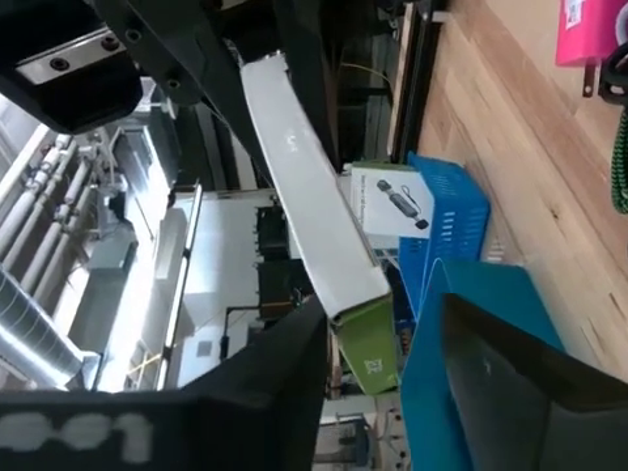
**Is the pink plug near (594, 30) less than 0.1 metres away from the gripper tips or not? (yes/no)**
no

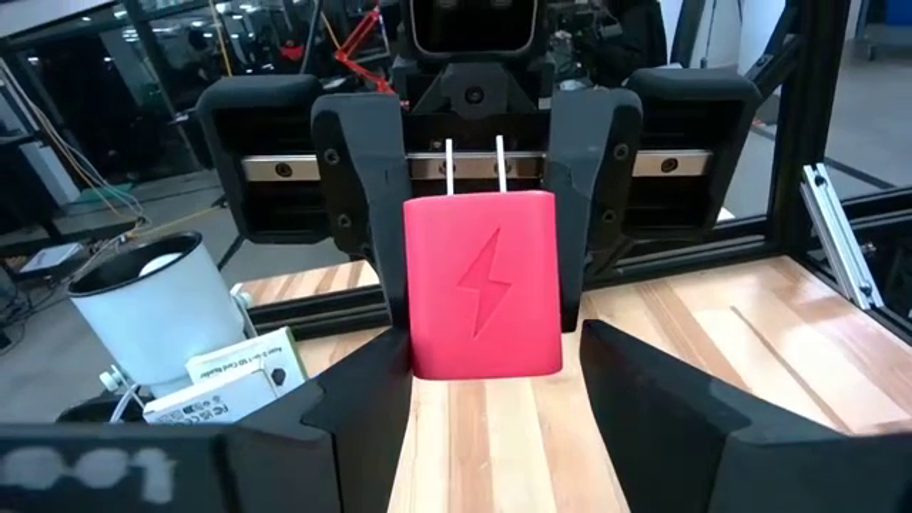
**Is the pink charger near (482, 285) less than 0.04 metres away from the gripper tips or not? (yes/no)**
yes

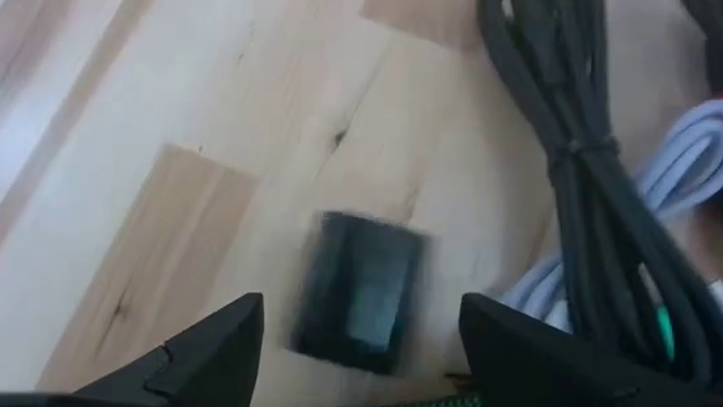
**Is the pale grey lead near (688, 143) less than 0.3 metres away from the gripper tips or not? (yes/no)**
yes

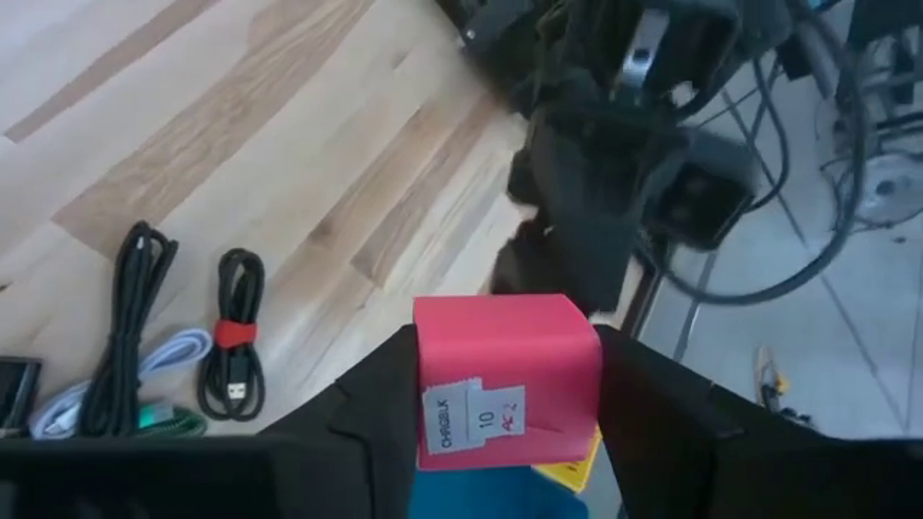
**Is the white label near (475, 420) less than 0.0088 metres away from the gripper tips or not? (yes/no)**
no

